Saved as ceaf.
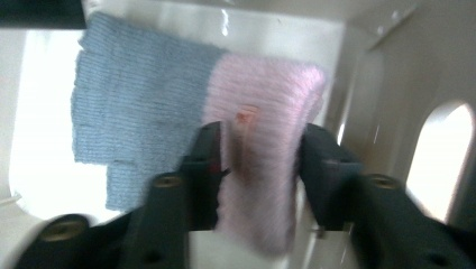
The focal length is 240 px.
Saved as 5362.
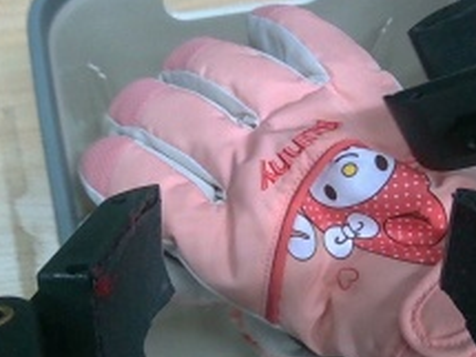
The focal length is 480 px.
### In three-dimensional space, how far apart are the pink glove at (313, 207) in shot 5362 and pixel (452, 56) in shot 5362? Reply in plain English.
They're about 0.067 meters apart.

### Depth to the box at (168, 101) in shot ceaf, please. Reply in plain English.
It's about 0.142 meters away.

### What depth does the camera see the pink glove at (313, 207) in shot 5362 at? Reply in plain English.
Somewhere near 0.139 meters.

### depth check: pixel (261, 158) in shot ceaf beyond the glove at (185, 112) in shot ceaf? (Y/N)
N

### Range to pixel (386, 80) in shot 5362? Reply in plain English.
I'd estimate 0.166 meters.

